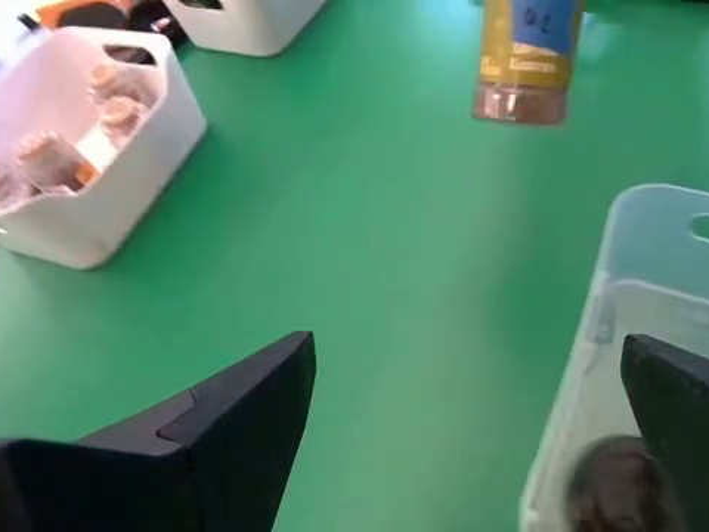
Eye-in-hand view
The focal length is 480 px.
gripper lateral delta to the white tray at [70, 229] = left 0.263 m
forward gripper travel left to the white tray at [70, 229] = 0.239 m
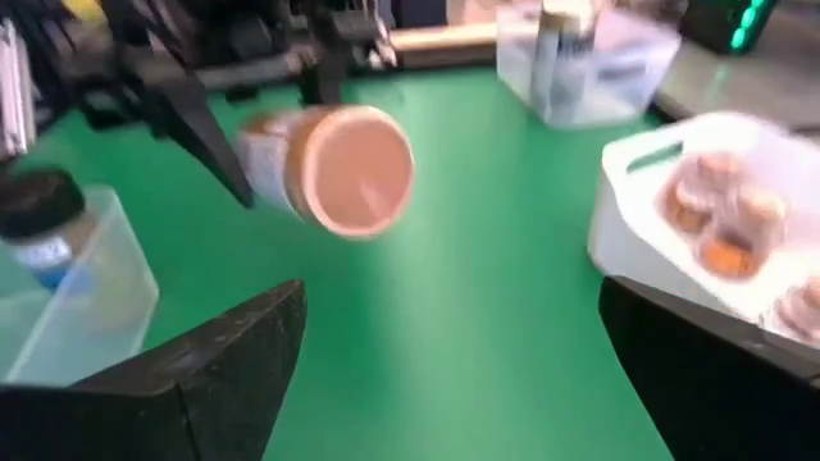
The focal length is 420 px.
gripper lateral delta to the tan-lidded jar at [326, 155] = left 0.045 m
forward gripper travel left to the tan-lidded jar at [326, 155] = 0.081 m
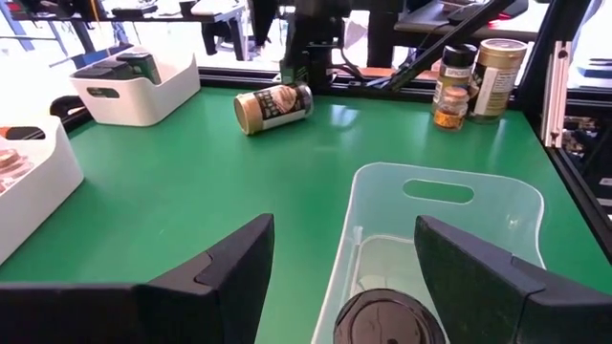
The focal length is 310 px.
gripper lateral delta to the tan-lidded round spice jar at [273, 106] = left 0.064 m
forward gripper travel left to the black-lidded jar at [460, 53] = 0.371 m
